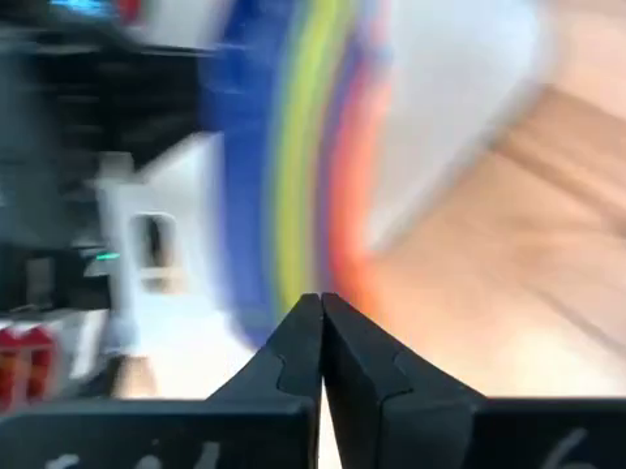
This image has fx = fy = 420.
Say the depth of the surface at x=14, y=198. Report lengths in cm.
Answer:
10.8 cm
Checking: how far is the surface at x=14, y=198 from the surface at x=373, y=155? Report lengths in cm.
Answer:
13.7 cm
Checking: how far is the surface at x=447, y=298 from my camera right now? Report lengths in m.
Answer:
0.158 m
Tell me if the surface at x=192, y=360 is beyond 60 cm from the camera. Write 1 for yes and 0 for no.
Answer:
0
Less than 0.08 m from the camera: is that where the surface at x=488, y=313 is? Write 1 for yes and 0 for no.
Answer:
0
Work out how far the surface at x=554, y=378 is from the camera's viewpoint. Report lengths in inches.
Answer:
5.1 in
